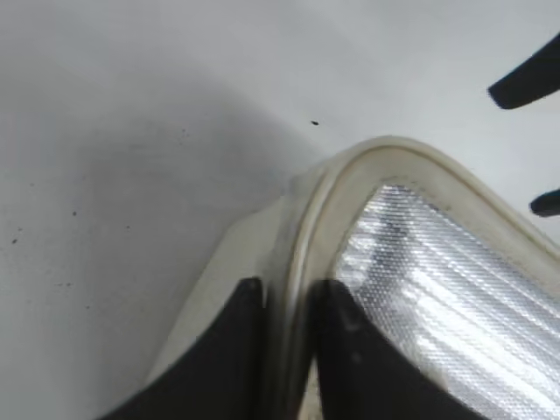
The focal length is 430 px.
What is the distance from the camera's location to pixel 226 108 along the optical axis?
252mm

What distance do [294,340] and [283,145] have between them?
0.538ft

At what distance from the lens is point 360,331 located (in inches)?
3.51

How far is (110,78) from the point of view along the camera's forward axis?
0.775 feet

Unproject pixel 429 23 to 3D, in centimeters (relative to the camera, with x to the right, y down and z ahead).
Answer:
(10.2, -11.8, 29.6)

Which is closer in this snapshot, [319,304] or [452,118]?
[319,304]

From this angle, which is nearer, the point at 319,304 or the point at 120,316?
the point at 319,304

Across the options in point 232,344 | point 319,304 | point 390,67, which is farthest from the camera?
point 390,67

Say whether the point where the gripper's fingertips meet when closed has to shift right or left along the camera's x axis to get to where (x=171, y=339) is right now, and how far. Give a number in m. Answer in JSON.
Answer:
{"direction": "left", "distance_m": 0.059}

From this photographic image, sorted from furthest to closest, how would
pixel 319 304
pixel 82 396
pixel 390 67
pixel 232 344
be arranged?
pixel 390 67 > pixel 82 396 > pixel 319 304 > pixel 232 344

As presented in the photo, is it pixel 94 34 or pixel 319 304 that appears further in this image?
pixel 94 34

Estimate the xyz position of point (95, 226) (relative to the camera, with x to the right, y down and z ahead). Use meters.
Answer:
(-0.097, 0.016, 0.228)

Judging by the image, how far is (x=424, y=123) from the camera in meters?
0.29

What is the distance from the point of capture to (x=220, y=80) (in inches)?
9.96

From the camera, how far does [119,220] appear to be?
0.23 m

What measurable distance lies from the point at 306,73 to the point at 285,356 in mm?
198

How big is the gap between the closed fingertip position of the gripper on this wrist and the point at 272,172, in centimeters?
14.3

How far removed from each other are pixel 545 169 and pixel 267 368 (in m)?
0.29

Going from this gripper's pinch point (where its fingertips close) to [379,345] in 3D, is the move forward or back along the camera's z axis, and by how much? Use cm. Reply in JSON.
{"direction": "back", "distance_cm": 3.6}

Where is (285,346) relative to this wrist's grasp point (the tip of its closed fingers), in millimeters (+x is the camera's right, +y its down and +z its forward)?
(-1, 6, -12)

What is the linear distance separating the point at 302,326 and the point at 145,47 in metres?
0.19

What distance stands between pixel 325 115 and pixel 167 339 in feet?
0.52

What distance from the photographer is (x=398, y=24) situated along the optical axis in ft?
0.95

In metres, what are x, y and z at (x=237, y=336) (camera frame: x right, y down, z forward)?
(-0.009, 0.028, 0.087)

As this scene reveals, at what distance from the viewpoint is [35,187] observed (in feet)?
0.73

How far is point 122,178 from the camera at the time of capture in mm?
234

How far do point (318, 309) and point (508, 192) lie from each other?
0.795 feet
